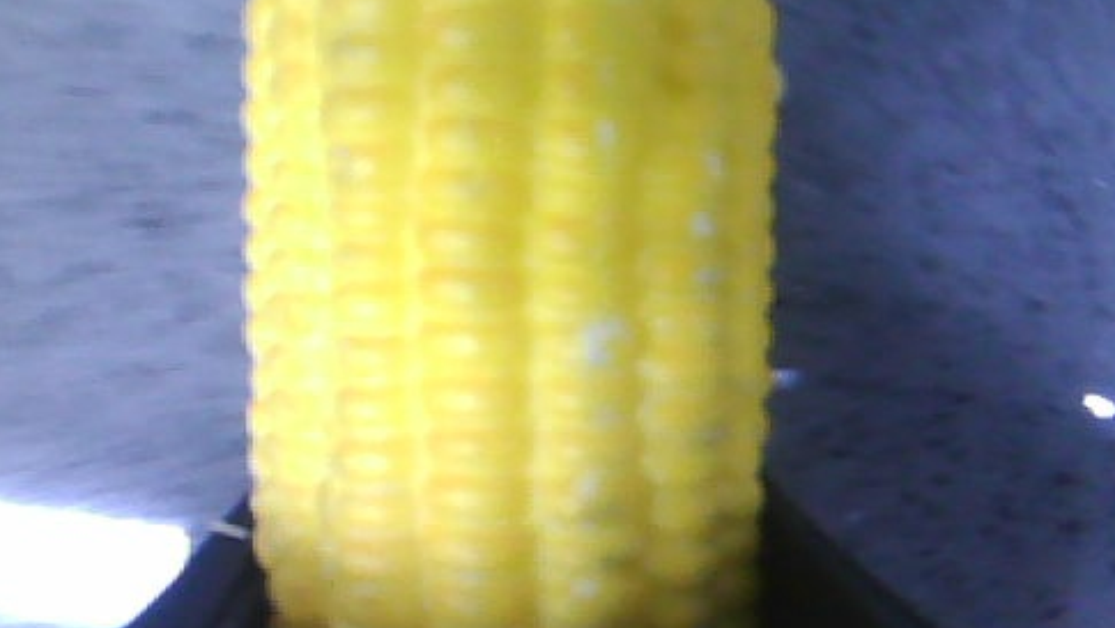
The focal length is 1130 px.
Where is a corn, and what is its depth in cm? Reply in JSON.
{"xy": [509, 113], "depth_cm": 8.4}
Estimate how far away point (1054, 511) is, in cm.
16.5
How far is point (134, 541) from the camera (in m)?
0.166
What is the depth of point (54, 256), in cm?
16.7
